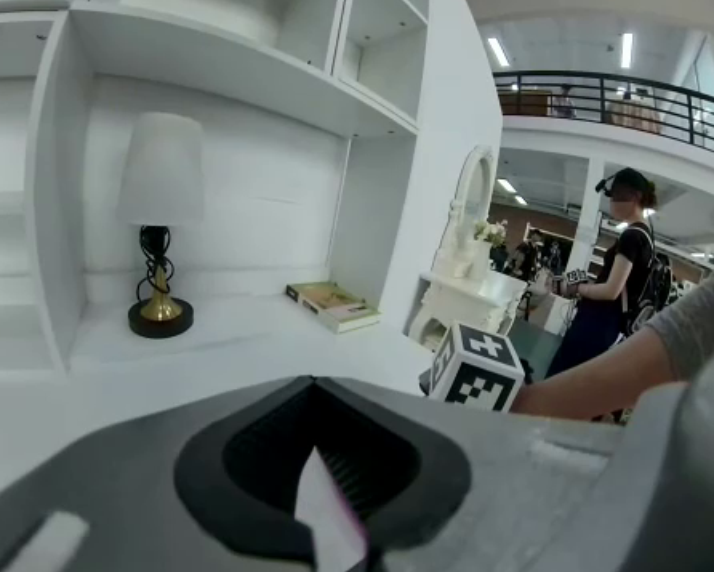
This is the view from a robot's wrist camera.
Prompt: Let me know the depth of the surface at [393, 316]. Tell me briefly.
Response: Maybe 131.5 centimetres.

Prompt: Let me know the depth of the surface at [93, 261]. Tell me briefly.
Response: Maybe 32.6 centimetres.

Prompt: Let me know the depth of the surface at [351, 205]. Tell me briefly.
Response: Maybe 71.7 centimetres.

